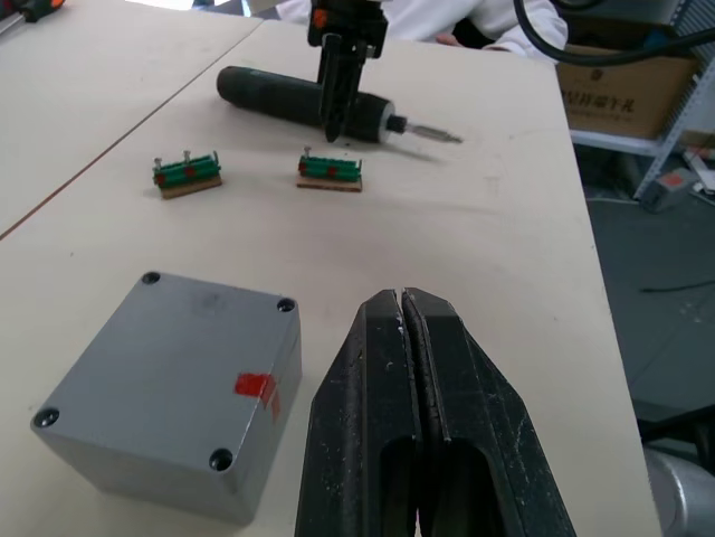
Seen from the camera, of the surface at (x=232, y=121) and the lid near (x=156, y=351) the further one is the surface at (x=232, y=121).
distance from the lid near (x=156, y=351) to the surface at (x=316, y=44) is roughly 28 cm
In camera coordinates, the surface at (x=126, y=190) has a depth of 32 cm.
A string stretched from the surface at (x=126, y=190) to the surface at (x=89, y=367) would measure 20 cm.
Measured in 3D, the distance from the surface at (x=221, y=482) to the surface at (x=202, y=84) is 42 cm.
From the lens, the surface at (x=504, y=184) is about 36 cm away.
